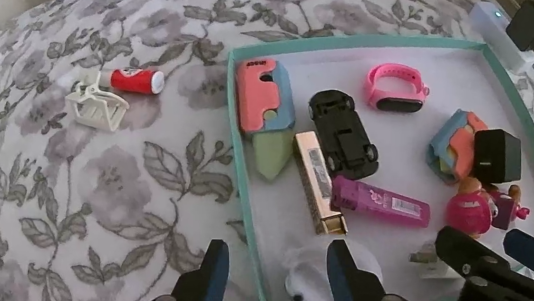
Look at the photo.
Point to the red-and-white tube, then give the depth in centimetres. Answer in JSON.
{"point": [135, 80], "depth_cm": 23.6}

Give a pixel on the magenta tube, and its distance along the optical axis in centimetres. Answer in JSON.
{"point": [379, 202], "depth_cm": 18.7}

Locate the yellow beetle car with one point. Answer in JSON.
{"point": null}

Give the pixel coordinates of a black toy car. Answer in JSON.
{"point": [344, 133]}

Point to a teal-rimmed tray. Answer in JSON.
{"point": [240, 151]}

